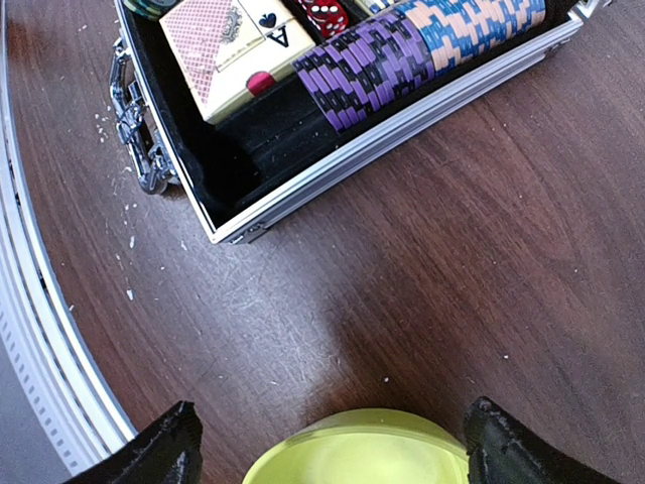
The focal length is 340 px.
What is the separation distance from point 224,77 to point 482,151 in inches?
5.14

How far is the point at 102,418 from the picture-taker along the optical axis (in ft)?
0.640

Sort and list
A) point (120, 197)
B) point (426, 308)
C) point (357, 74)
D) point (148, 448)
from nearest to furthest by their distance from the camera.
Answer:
point (148, 448) → point (357, 74) → point (426, 308) → point (120, 197)

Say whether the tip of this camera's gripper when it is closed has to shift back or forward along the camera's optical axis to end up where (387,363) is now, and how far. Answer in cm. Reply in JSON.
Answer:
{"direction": "forward", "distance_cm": 6.5}

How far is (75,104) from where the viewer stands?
20.8cm

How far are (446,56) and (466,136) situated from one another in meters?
0.044

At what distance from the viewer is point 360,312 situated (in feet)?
0.525

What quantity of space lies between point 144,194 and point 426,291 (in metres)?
0.170

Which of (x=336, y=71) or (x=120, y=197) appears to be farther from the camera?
(x=120, y=197)

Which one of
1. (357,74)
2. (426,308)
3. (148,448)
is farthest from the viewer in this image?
(426,308)

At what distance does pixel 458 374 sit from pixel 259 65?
17.7 cm

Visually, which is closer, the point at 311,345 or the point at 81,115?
the point at 311,345

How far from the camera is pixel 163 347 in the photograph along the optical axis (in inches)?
7.19

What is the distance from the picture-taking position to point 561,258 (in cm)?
14.0

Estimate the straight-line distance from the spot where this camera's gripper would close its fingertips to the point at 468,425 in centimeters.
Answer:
4.3

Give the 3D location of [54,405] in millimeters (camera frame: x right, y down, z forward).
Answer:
(-236, 144, 206)

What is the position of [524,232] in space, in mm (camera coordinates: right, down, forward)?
(94, -4, 145)

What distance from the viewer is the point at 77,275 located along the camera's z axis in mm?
200

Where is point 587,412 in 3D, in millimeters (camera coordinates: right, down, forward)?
(142, 95, 133)

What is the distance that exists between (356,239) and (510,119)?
0.099 meters

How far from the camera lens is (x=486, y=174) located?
15.0 cm

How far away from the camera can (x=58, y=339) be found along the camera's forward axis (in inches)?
8.08

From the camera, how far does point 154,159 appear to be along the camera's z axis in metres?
0.156

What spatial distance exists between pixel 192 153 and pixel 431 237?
11.5cm

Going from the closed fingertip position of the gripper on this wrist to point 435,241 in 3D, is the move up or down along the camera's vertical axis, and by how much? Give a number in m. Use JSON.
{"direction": "up", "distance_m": 0.054}

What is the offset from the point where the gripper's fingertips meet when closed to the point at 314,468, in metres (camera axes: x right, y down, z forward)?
(-0.008, 0.065, 0.060)
